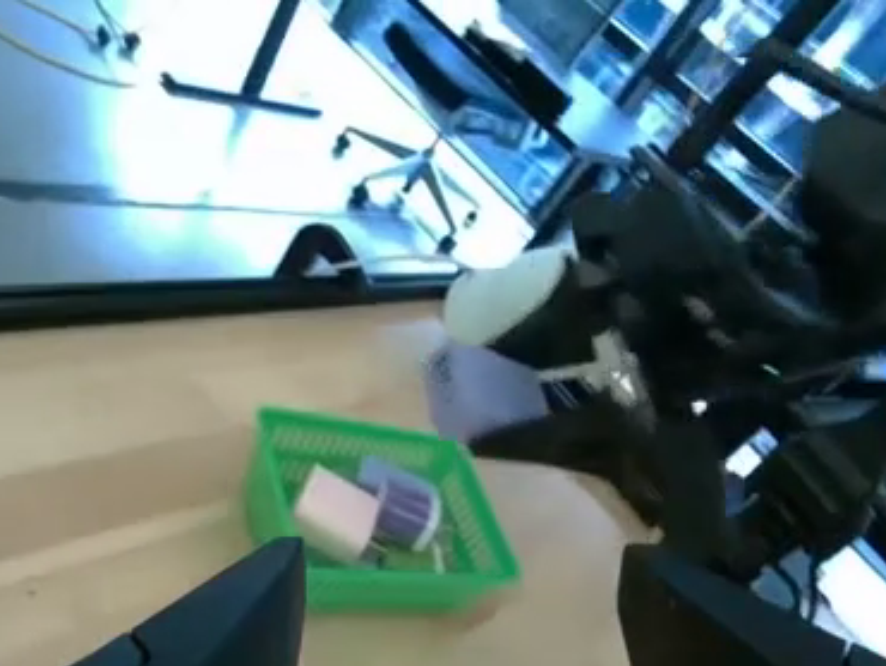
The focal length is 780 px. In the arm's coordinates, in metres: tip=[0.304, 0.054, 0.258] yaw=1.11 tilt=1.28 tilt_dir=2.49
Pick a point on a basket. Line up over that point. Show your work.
Basket: pixel (381, 516)
Going straight down, the gripper lands: below the image
Error right in the image ≈ 0.113 m
Error up in the image ≈ 0.239 m
Image right, in the arm's axes = (cos(yaw), sin(yaw)) = (cos(1.11), sin(1.11)) = (0.445, 0.896)
Image up, in the arm's axes = (-sin(yaw), cos(yaw)) = (-0.896, 0.445)
Move = error right × image right + error up × image up = 0.113 × (0.445, 0.896) + 0.239 × (-0.896, 0.445) = (-0.164, 0.208) m
Goal = tip + move = (0.304, 0.054) + (-0.164, 0.208) = (0.140, 0.262) m
Length of the move = √((-0.164)² + 0.208²) = 0.265 m
Lined up already (within 0.02 m)? 0.265 ≥ 0.02, so no
